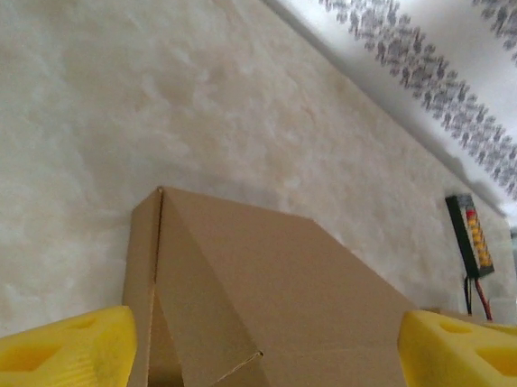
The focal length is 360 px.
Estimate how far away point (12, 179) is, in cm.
23.2
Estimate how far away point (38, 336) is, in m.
0.073
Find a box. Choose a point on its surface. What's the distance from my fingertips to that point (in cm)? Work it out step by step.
Where the fingertips would meet: pixel (267, 326), depth: about 9.4 cm
Box: pixel (259, 315), depth: about 14.4 cm
Forward = object depth - fingertip depth = 14.4 - 9.4 = 5.0 cm
Right of the fingertips: about -0.3 cm
Down from the fingertips: about 1.4 cm
Distance = sqrt(forward^2 + right^2 + down^2) = sqrt(5.0^2 + (-0.3)^2 + 1.4^2) = 5.2 cm
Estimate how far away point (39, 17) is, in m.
0.272
